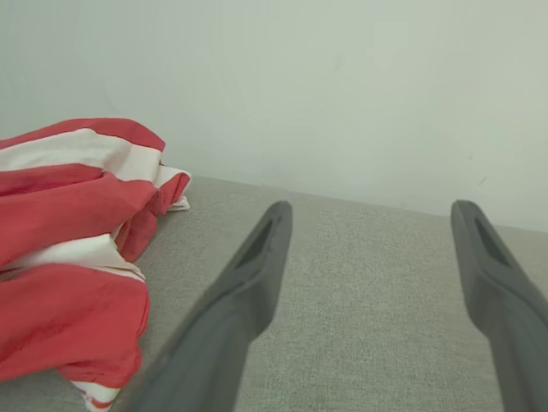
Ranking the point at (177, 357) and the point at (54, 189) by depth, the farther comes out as the point at (54, 189).
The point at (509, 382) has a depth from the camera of 64 mm.
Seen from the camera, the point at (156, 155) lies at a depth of 393 mm.
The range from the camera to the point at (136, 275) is 275 mm.
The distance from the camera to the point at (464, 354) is 260 mm.
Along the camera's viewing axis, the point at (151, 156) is 388 mm out.
